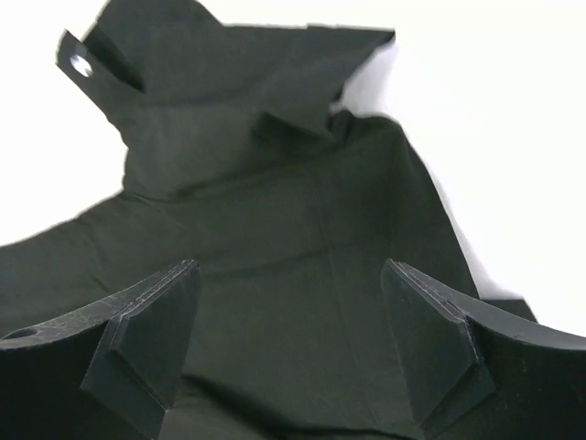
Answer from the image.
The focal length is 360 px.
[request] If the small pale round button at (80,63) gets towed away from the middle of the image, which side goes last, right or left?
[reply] right
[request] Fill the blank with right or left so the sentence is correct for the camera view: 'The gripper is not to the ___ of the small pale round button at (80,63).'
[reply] left
